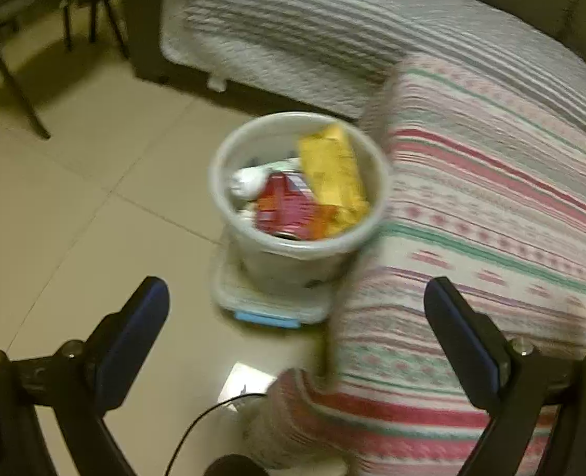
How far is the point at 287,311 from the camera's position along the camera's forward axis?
428mm

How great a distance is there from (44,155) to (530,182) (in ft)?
3.46

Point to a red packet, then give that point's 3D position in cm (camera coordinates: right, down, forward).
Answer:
(280, 204), at (-1.3, -3.4, 32.5)

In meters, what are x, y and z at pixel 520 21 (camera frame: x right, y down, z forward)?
(0.717, -0.638, 0.626)

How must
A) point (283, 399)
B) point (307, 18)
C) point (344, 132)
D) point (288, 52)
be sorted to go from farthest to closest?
point (288, 52)
point (307, 18)
point (344, 132)
point (283, 399)

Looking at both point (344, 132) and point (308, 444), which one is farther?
point (344, 132)

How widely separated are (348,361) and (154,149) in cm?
67.5

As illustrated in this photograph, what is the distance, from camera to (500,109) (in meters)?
0.41

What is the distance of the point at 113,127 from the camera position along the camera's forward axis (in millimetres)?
725

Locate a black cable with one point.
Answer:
(188, 431)

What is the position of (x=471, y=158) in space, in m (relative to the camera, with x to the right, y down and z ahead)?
(0.222, -0.093, 0.343)

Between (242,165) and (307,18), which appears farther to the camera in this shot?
(307,18)

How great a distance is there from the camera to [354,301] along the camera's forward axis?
0.927 feet

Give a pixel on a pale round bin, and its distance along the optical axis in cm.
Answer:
(226,157), 33.2 cm

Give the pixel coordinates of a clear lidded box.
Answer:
[268,308]

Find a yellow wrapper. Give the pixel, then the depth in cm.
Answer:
(333, 173), 35.9 cm

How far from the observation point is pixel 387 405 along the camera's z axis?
0.20 m

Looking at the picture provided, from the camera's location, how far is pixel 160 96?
80.0 centimetres

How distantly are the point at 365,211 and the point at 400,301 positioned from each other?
0.422 ft

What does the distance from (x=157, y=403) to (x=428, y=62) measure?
729 mm

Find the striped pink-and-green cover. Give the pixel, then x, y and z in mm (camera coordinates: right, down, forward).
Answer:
(517, 241), at (245, 12, 289)

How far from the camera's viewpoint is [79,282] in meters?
0.52

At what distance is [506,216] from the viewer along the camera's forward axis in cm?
30.4
